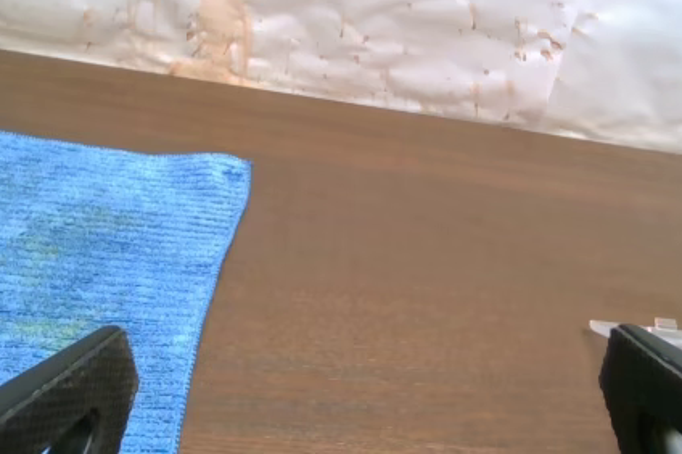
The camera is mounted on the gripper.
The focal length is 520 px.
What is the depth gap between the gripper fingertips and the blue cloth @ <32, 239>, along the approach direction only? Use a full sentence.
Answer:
The approach-axis offset between the TCP and the blue cloth @ <32, 239> is 19.7 cm.
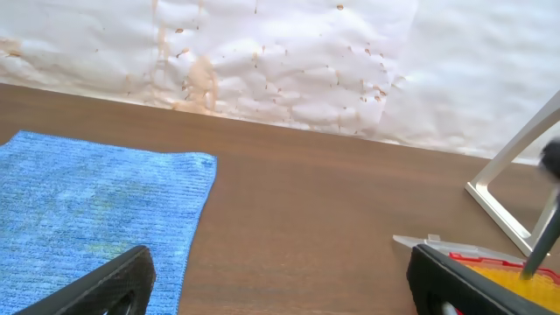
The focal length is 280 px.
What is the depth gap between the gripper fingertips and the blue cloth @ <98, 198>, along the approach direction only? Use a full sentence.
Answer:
The approach-axis offset between the TCP and the blue cloth @ <98, 198> is 19.8 cm.
